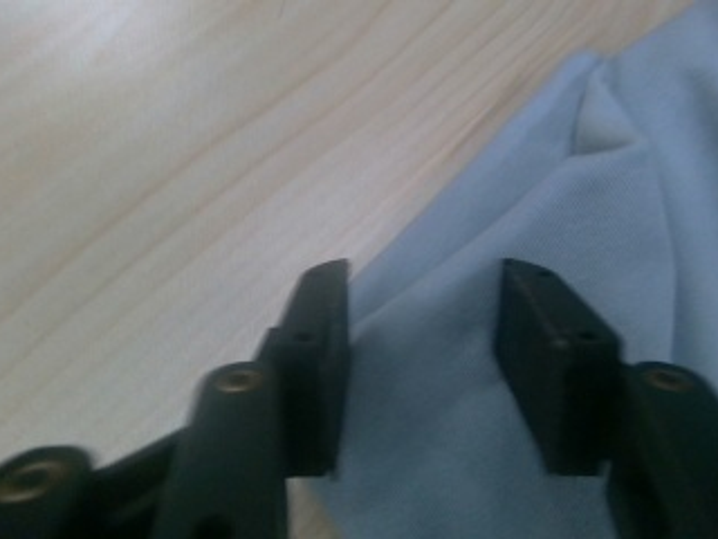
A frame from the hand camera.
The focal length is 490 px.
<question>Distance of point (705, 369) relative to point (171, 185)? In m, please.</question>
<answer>0.157 m</answer>
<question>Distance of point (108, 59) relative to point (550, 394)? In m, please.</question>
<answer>0.167 m</answer>
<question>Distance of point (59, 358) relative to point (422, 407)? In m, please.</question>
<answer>0.097 m</answer>
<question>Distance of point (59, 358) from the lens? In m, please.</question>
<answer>0.131 m, roughly.</answer>
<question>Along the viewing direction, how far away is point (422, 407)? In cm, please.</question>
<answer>Looks like 10.5 cm.</answer>
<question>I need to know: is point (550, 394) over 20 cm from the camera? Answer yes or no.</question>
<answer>No.</answer>
